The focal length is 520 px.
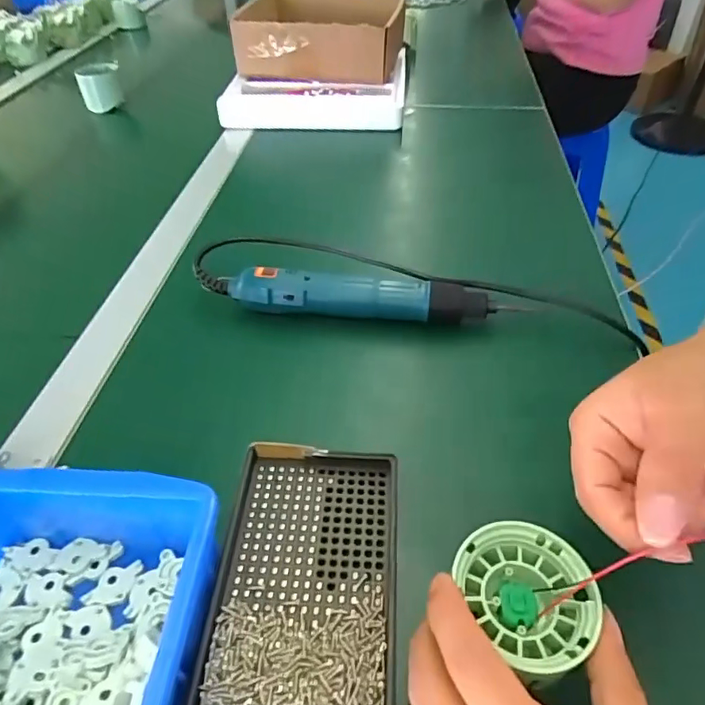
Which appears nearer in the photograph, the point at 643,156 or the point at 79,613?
the point at 79,613

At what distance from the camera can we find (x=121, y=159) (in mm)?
868

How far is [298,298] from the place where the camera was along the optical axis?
0.413 metres

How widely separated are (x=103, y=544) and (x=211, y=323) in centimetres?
20.9

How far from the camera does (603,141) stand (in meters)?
1.408

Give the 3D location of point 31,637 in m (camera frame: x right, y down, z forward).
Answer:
(-0.157, 0.140, 0.255)

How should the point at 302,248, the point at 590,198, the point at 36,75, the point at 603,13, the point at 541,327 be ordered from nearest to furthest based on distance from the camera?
the point at 541,327 < the point at 302,248 < the point at 36,75 < the point at 603,13 < the point at 590,198

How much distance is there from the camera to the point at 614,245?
175.1cm

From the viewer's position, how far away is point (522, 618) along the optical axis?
234 millimetres

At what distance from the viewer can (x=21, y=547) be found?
0.941 ft

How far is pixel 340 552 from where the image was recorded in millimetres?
280

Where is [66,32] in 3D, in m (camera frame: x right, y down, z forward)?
(-0.580, -0.648, 1.056)

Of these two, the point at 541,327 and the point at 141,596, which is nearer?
the point at 141,596

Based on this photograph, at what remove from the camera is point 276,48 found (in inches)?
27.80

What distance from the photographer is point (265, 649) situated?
24.0 centimetres

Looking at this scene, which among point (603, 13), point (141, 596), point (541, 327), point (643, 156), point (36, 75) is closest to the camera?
point (141, 596)

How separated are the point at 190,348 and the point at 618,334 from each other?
345 millimetres

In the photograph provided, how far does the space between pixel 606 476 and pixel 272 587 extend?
0.561ft

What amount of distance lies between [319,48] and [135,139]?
0.354 metres

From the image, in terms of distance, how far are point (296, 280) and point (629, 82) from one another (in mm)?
1239

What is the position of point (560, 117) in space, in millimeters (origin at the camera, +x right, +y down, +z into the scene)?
(509, -575, 1271)

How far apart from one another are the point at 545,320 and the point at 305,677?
11.68 inches

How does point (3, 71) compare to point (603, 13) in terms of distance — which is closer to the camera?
point (3, 71)
